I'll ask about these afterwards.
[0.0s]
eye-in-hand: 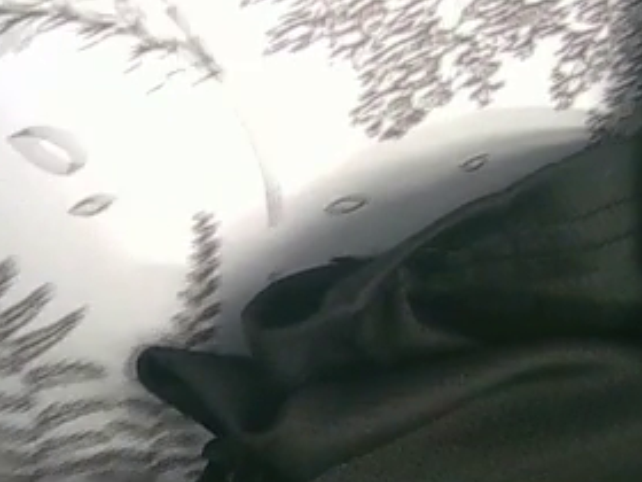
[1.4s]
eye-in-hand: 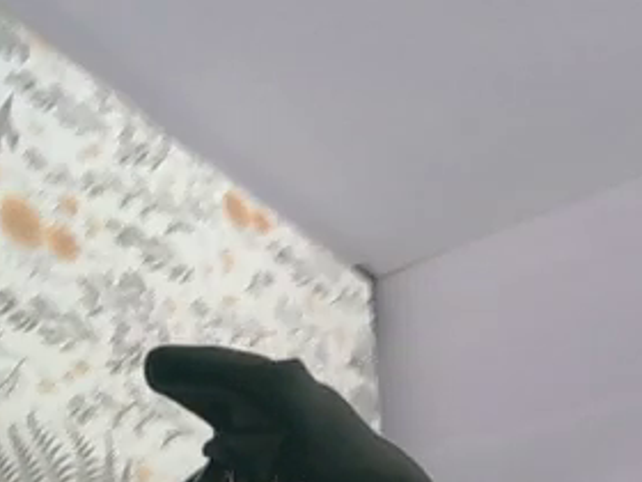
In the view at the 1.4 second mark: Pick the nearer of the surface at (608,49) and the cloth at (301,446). the cloth at (301,446)
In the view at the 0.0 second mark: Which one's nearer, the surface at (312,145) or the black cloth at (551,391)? the surface at (312,145)
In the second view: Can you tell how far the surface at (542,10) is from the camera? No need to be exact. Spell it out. eighty-one centimetres
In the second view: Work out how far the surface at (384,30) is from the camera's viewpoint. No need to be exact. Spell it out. eighty-two centimetres
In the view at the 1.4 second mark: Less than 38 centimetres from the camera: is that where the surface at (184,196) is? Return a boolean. false
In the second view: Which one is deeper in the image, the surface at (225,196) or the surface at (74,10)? the surface at (225,196)
